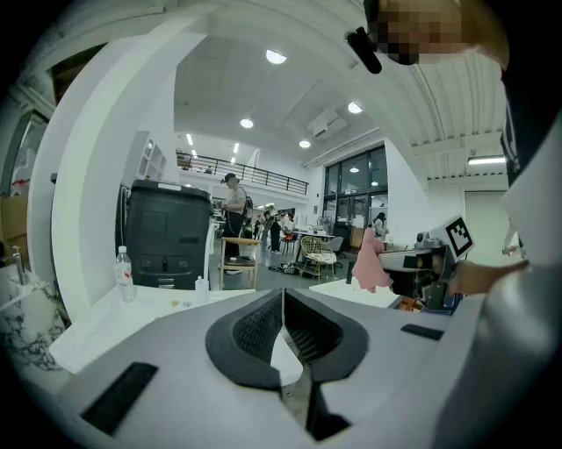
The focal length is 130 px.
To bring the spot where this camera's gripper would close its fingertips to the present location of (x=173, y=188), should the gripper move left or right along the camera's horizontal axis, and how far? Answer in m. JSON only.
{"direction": "left", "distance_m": 0.632}

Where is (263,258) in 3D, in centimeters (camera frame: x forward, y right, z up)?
(335.2, -49.6, -90.0)

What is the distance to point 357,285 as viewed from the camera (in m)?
0.902

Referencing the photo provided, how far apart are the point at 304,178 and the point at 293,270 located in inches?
273.85

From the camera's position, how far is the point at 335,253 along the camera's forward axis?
7.701ft

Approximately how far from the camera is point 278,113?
4475 millimetres

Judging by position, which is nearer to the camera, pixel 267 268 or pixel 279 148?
pixel 267 268

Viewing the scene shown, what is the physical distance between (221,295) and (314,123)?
679.8 centimetres

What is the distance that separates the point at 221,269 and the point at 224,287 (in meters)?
0.547

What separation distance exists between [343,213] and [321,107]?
16.800 ft

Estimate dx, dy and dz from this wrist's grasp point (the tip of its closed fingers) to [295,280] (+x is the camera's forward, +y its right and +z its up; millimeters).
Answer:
(2086, 209, -934)

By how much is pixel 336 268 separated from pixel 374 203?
421.0 centimetres

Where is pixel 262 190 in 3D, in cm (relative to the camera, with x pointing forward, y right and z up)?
(682.5, -110.3, 174.8)

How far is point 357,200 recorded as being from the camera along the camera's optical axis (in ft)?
19.744

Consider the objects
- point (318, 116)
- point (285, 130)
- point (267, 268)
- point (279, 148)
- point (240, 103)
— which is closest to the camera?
point (267, 268)

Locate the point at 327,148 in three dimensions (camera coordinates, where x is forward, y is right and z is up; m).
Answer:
(6.575, 2.493, 4.182)

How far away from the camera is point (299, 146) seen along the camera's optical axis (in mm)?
6739

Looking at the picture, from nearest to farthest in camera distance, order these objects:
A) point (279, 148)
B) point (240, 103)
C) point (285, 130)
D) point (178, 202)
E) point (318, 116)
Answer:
point (178, 202), point (240, 103), point (318, 116), point (285, 130), point (279, 148)

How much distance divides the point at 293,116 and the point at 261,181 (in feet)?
11.511

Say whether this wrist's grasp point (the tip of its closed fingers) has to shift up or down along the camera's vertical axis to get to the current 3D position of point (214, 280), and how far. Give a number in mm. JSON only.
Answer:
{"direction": "down", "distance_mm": 760}

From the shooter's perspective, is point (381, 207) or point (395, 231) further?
point (381, 207)

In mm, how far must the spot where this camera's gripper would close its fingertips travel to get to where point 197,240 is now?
881

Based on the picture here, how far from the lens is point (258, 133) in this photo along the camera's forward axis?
554.3cm

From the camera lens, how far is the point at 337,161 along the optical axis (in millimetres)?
7195

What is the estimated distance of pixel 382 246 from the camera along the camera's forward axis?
0.203 meters

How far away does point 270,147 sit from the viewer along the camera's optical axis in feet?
21.203

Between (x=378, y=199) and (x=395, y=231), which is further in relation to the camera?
(x=378, y=199)
